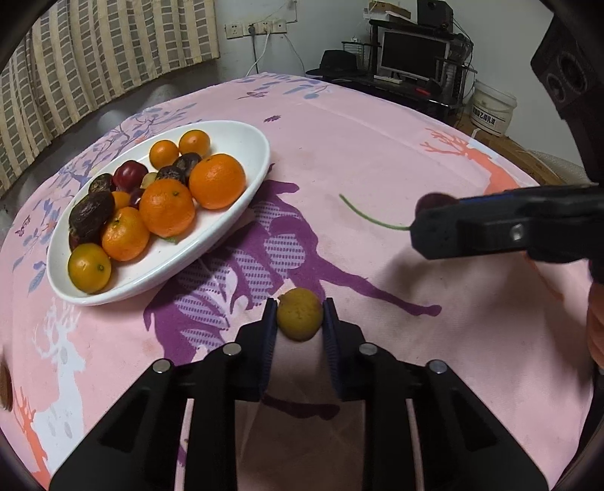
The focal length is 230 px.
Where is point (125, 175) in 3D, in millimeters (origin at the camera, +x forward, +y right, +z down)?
(181, -178, -75)

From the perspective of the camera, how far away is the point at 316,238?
0.528 feet

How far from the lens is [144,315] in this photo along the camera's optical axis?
0.419 feet

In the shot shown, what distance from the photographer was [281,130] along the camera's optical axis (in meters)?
0.276

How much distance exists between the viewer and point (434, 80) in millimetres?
672

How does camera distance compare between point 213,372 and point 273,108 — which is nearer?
point 213,372

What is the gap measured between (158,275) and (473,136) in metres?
1.196

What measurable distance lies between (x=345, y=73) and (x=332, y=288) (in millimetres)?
1183

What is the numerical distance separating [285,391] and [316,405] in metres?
0.017

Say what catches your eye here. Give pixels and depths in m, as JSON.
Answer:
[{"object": "small yellow fruit", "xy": [300, 319], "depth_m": 0.108}, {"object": "thin green stem", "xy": [362, 215], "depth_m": 0.173}, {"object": "pink cloth", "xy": [378, 159], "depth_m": 0.220}, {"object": "white plate", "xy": [249, 132], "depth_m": 0.216}, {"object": "red plum", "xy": [129, 175], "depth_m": 0.182}]

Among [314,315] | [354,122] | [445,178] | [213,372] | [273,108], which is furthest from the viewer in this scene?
[273,108]

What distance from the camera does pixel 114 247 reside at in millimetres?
128

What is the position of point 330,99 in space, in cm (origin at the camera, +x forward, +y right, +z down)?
(34.1, 5.5, -26.0)

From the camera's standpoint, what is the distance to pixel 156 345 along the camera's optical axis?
116 mm

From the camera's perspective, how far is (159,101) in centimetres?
73.4

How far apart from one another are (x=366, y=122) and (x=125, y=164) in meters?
0.306

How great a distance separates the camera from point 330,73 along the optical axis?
2.985 ft

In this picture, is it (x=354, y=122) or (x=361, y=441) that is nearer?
(x=361, y=441)
